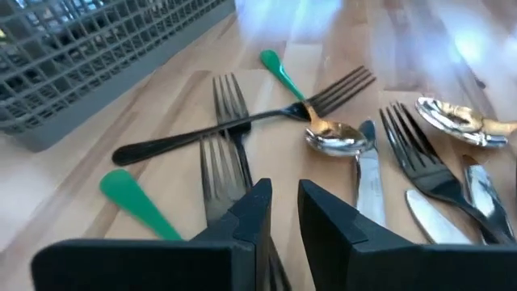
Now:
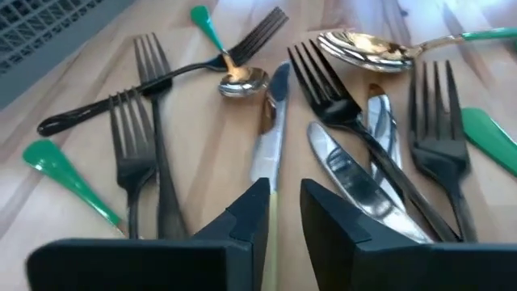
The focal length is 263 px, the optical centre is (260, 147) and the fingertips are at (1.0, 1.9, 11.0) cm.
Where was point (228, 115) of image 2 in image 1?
[316, 170]
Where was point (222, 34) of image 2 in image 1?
[297, 82]
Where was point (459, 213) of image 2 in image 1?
out of view
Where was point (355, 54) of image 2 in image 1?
[447, 123]
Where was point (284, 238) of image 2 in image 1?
out of view
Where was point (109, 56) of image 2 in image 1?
[179, 89]
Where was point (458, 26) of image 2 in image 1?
out of view
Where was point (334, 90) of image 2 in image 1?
[429, 158]
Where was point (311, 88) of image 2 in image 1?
[405, 153]
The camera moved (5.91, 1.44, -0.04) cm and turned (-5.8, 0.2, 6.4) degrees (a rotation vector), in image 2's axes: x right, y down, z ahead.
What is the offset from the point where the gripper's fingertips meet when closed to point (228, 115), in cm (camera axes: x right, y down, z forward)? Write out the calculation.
In image 1: (316, 170)
Lens distortion: small
With the camera's turn undone = (316, 170) rotated by (5.8, -0.2, -6.4) degrees = (316, 137)
Parallax in x = 316 - 228 = 88 px
Pixels from centre = 316 - 260 = 56 px
Depth = (focal length · move right - pixels from centre · move ahead) / parallax = (263 · 5.91 - 56 · (-0.04)) / 88 = (1554.33 - (-2.24)) / 88 = 1556.57 / 88 = 17.7 cm
Right of the camera = (x - centre x) · depth / focal length = (228 - 260) · 17.7 / 263 = -2.2 cm
Down from the camera = (y - centre y) · depth / focal length = (115 - 147) · 17.7 / 263 = -2.2 cm
Offset = (right, down, depth) - fingertips = (-2.2, -2.2, 17.7) - (1.0, 1.9, 11.0) = (-3.2, -4.1, 6.7) cm
If I closed now, would that point be between the fingertips? no
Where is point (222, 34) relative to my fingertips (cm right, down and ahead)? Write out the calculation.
In image 1: (297, 82)
Lens distortion: small
With the camera's turn undone = (297, 82) rotated by (5.8, -0.2, -6.4) degrees = (288, 49)
Parallax in x = 288 - 222 = 66 px
Pixels from centre = 288 - 260 = 28 px
Depth = (focal length · move right - pixels from centre · move ahead) / parallax = (263 · 5.91 - 28 · (-0.04)) / 66 = (1554.33 - (-1.12)) / 66 = 1555.45 / 66 = 23.6 cm
Right of the camera = (x - centre x) · depth / focal length = (222 - 260) · 23.6 / 263 = -3.4 cm
Down from the camera = (y - centre y) · depth / focal length = (34 - 147) · 23.6 / 263 = -10.1 cm
Offset = (right, down, depth) - fingertips = (-3.4, -10.1, 23.6) - (1.0, 1.9, 11.0) = (-4.4, -12.0, 12.6) cm
If I closed now, would that point be between the fingertips? no
